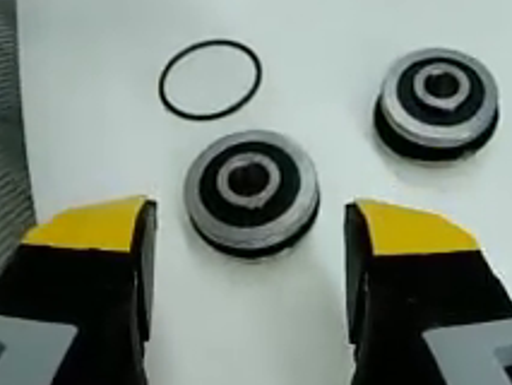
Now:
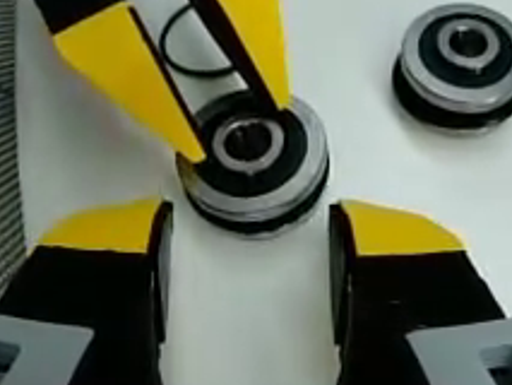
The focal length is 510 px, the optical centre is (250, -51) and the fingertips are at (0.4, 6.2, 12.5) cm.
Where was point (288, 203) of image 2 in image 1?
[285, 232]
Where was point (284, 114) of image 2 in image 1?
[279, 153]
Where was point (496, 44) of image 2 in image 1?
[467, 86]
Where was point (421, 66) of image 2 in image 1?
[399, 106]
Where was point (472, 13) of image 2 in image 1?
[445, 57]
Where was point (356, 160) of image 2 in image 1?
[343, 190]
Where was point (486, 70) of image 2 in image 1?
[458, 110]
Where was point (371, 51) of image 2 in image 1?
[353, 92]
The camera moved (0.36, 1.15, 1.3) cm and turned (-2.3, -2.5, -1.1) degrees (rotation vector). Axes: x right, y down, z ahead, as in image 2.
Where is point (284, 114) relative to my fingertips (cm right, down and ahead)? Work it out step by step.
In image 1: (279, 153)
Lens distortion: too large to triangulate
Estimated depth ≈ 13.6 cm
Right of the camera ≈ 0.9 cm
Down from the camera ≈ 4.6 cm
Offset = (right, down, depth) − fingertips = (0.9, 4.6, 13.6) − (0.4, 6.2, 12.5) = (0.5, -1.6, 1.1) cm
Would closing now pinch that exact spot? maybe
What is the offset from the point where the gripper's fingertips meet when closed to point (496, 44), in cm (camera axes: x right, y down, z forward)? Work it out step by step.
In image 1: (467, 86)
Lens distortion: too large to triangulate
Estimated depth ≈ 14.1 cm
Right of the camera ≈ 7.5 cm
Down from the camera ≈ 2.9 cm
Offset = (right, down, depth) − fingertips = (7.5, 2.9, 14.1) − (0.4, 6.2, 12.5) = (7.1, -3.3, 1.6) cm
Would closing now pinch that exact spot? no
